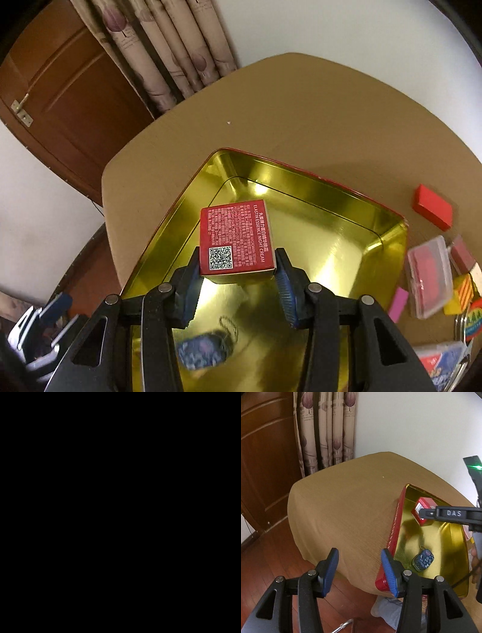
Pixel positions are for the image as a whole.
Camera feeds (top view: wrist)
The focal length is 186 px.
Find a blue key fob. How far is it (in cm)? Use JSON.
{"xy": [201, 351], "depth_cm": 11.1}
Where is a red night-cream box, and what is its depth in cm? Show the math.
Pixel: (236, 238)
Edge pixels: (200, 241), (269, 235)
Apparent size = sqrt((269 - 200)**2 + (241 - 235)**2) = 69 px
Real size ~ 4.0 cm
Depth = focal length * real size / apparent size = 186 * 4.0 / 69 = 10.8 cm
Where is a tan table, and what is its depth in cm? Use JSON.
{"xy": [301, 105], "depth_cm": 24.0}
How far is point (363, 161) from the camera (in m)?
0.174
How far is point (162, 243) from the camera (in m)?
0.141
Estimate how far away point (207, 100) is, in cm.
30.8
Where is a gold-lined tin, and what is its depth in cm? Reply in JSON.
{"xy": [301, 181], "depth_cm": 14.0}
